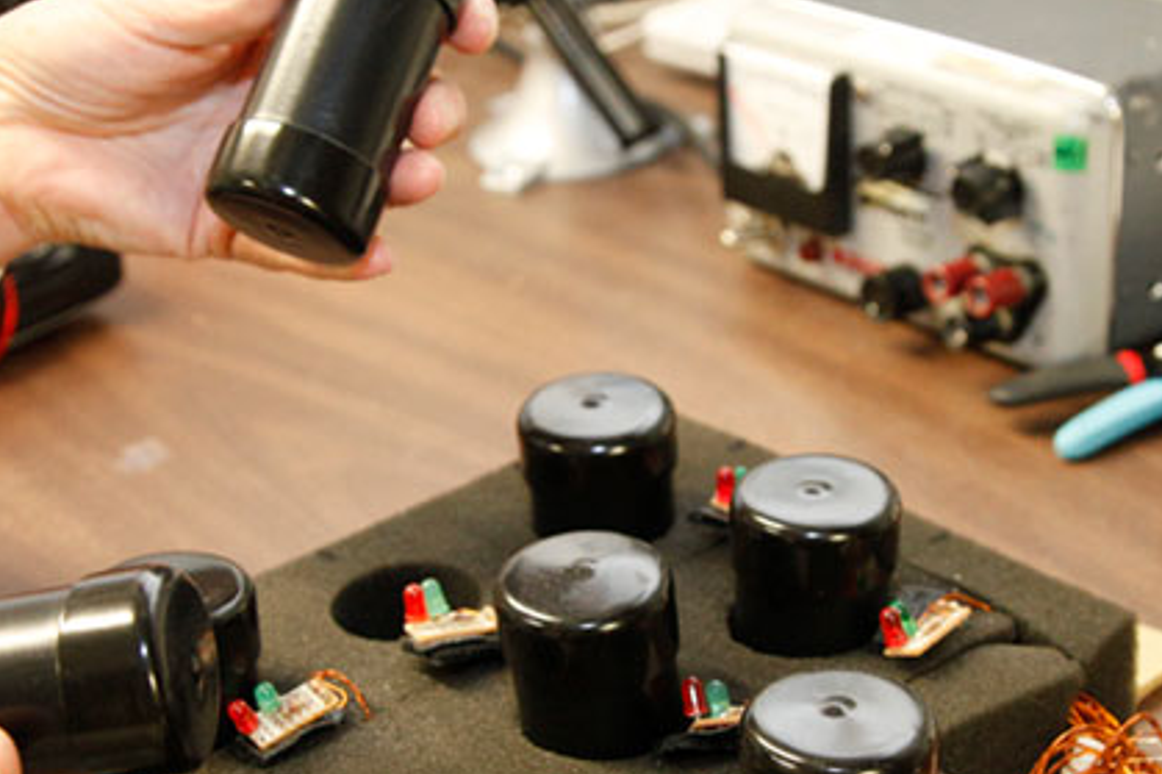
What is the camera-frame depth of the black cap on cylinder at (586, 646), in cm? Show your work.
Edges: (586, 532), (586, 761)
Actual size across the view ≈ 7.9 cm
Size in the image = 761 − 532 = 229 px
Focal length ≈ 2060 px
Depth = focal length × actual size ÷ size in the image = 2060 × 7.9 ÷ 229 = 71.1 cm
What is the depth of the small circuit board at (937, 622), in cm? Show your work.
Edges: (881, 654), (964, 593)
Actual size across the view ≈ 3.9 cm
Size in the image = √((964 − 881)² + (654 − 593)²) = 103 px
Depth = focal length × actual size ÷ size in the image = 2060 × 3.9 ÷ 103 = 78.0 cm
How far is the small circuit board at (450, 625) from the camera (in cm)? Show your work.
Edges: (402, 622), (498, 623)
Actual size across the view ≈ 3.6 cm
Size in the image = √((498 − 402)² + (623 − 622)²) = 96 px
Depth = focal length × actual size ÷ size in the image = 2060 × 3.6 ÷ 96 = 77.2 cm
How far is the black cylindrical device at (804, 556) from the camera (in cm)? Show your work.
Edges: (814, 454), (814, 658)
Actual size across the view ≈ 7.5 cm
Size in the image = 658 − 454 = 204 px
Depth = focal length × actual size ÷ size in the image = 2060 × 7.5 ÷ 204 = 75.7 cm
